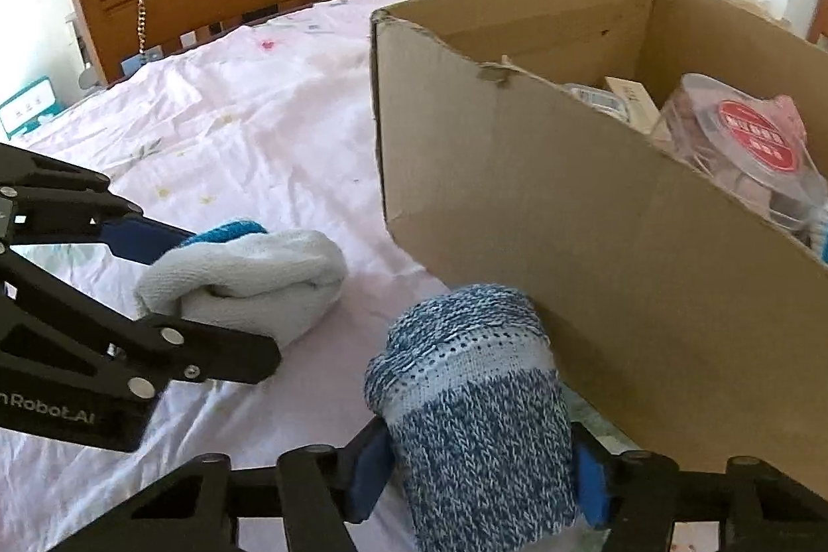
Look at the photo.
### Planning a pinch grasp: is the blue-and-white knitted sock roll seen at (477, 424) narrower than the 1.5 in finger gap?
No.

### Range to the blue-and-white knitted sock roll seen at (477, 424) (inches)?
4.9 in.

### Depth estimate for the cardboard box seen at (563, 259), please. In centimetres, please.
13.5 cm.

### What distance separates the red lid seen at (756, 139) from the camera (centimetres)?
17.0 cm.

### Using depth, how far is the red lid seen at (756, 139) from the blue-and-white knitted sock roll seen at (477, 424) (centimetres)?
15.8 cm.

